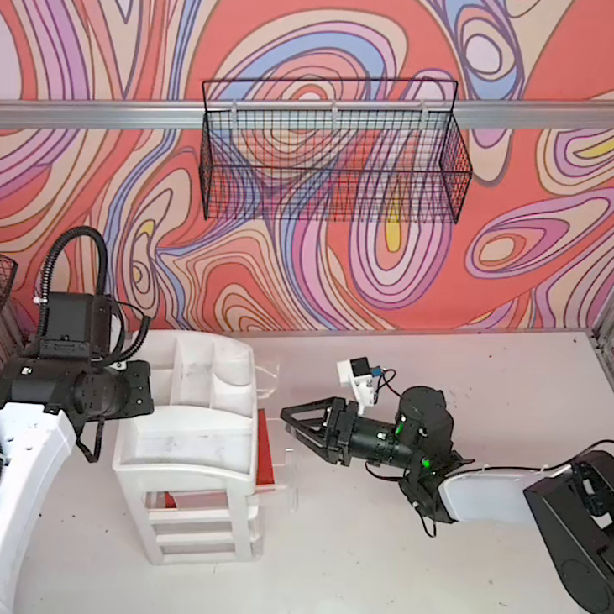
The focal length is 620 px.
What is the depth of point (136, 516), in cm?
81.9
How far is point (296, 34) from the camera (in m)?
0.860
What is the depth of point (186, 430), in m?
0.836
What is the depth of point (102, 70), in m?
0.887
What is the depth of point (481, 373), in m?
1.175
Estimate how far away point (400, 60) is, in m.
0.891
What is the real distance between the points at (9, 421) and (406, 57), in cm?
74.6
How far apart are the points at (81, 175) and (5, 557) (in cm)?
74.4
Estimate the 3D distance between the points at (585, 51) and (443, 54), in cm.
20.2
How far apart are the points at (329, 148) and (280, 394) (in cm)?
40.2
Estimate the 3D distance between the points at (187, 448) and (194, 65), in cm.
55.0
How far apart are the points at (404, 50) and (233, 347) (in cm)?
48.7
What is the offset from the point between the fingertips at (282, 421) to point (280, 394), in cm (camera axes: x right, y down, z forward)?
-0.4, -3.8, 8.4
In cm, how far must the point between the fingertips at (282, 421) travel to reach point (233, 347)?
12.9
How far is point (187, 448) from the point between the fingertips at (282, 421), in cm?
13.9
